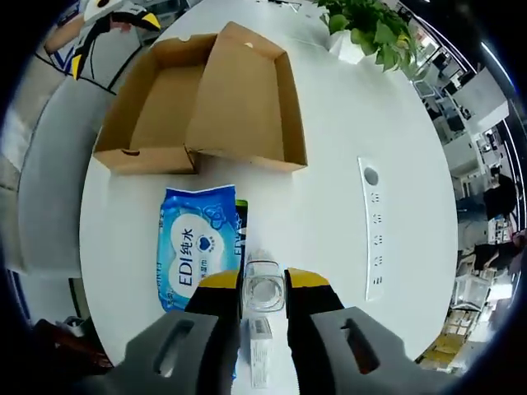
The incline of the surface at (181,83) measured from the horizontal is 1 degree.
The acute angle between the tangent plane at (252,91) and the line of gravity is 58 degrees.
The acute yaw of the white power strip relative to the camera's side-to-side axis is 90 degrees.
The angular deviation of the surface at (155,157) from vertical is 1 degree.
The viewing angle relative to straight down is 15 degrees.
